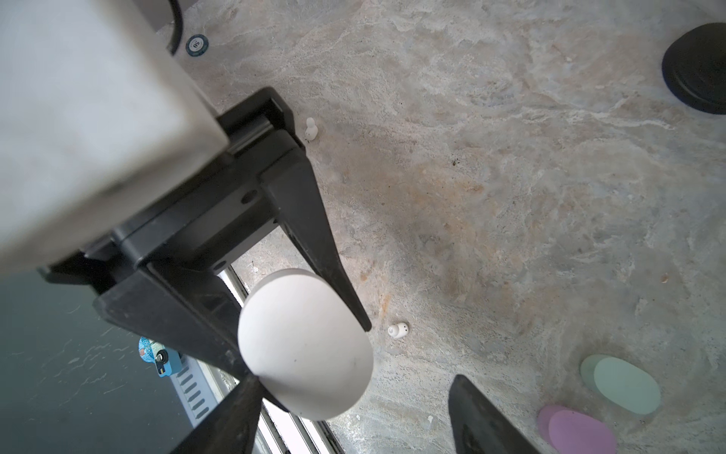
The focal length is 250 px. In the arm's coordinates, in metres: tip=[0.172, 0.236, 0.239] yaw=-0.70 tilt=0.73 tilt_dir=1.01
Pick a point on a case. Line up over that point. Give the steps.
Case: at (304, 345)
Where the gripper would land: (347, 388)
Offset right in the image ≈ -0.014 m
Offset up in the image ≈ 0.015 m
Image right, in the arm's axes = (cos(yaw), sin(yaw)) = (cos(-0.70), sin(-0.70)) = (0.765, -0.644)
Image up, in the arm's axes = (-sin(yaw), cos(yaw)) = (0.644, 0.765)
Move = offset right * image right + offset up * image up = -0.014 * (0.765, -0.644) + 0.015 * (0.644, 0.765) = (-0.001, 0.020) m
Target = tip + move = (0.172, 0.236) + (-0.001, 0.020) = (0.171, 0.256) m
Length of the move = sqrt((-0.001)^2 + 0.020^2) = 0.02002 m
Lined up already (within 0.02 m)? 0.02002 >= 0.02, so no
